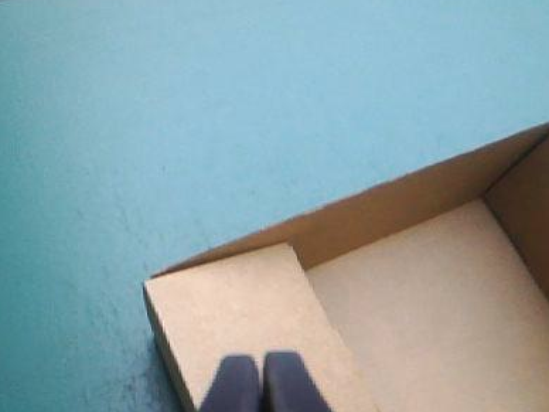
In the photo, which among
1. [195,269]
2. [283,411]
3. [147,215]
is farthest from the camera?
[147,215]

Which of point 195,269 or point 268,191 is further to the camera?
point 268,191

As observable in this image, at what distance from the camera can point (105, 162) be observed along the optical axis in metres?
0.509

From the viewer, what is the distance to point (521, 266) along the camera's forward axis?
1.653 ft

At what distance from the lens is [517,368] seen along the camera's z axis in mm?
472

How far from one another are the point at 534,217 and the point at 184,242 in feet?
0.782

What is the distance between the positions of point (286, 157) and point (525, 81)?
212 millimetres

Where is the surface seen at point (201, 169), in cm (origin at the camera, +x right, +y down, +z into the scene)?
(-5.4, -2.7, 51.6)

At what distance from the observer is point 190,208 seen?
1.644 ft

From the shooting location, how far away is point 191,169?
1.689ft

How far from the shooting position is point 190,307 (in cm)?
34.7

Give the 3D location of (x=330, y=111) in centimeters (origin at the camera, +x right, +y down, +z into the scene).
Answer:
(4.4, -7.4, 55.0)

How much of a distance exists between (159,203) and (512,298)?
257 millimetres

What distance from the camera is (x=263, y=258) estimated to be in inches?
14.83

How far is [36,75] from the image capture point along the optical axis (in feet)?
1.748

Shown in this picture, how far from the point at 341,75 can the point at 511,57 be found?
0.145m

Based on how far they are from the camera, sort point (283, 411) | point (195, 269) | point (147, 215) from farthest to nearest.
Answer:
point (147, 215), point (195, 269), point (283, 411)

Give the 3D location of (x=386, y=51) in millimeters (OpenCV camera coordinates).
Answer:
(92, -126, 579)

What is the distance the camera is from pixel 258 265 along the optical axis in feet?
1.225

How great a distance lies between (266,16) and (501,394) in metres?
0.341

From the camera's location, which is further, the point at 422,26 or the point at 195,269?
the point at 422,26

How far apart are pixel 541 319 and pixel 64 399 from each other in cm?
32.3

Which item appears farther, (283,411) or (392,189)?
(392,189)
